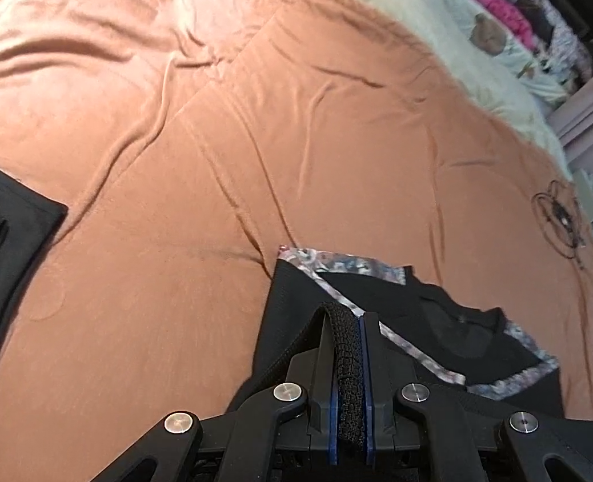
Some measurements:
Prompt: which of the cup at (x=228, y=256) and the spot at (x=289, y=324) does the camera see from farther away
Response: cup not visible

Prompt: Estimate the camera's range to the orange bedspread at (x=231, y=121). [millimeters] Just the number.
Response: 414

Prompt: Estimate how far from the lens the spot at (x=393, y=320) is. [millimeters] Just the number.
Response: 360

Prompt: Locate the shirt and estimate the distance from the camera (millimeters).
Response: (x=459, y=332), 398 mm

